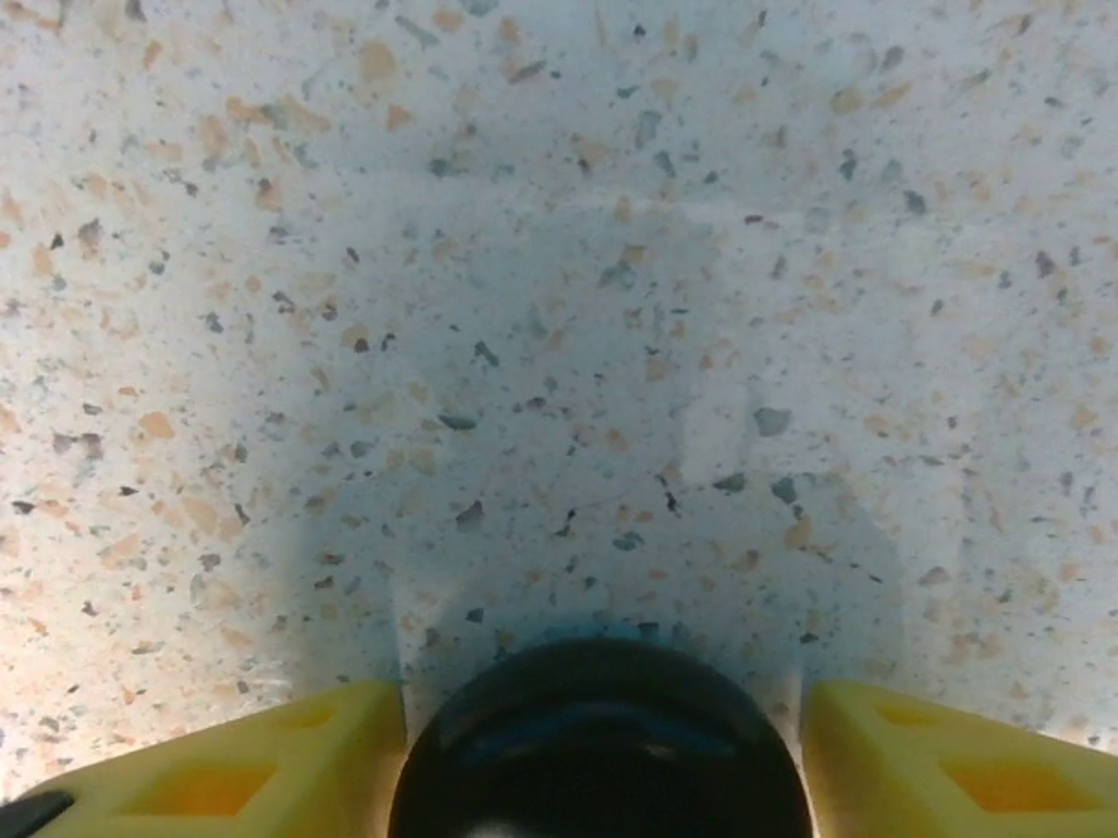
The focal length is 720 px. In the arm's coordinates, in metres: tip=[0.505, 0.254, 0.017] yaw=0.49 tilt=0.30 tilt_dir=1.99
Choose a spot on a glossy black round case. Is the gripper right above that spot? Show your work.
Glossy black round case: pixel (600, 763)
Where the gripper would land: (601, 715)
Offset right in the image ~ -0.001 m
Offset up in the image ~ 0.005 m (measured parallel to the ground, though from here the point appears below the landing spot)
Image right, in the arm's axes = (cos(yaw), sin(yaw)) = (cos(0.49), sin(0.49)) = (0.882, 0.471)
Image up, in the arm's axes = (-sin(yaw), cos(yaw)) = (-0.471, 0.882)
Move = offset right * image right + offset up * image up = -0.001 * (0.882, 0.471) + 0.005 * (-0.471, 0.882) = (-0.003, 0.004) m
Goal = tip + move = (0.505, 0.254) + (-0.003, 0.004) = (0.502, 0.258) m
Distance to move = sqrt((-0.003)**2 + 0.004**2) = 0.005 m
Lined up (within 0.02 m)? 0.005 < 0.02, so yes
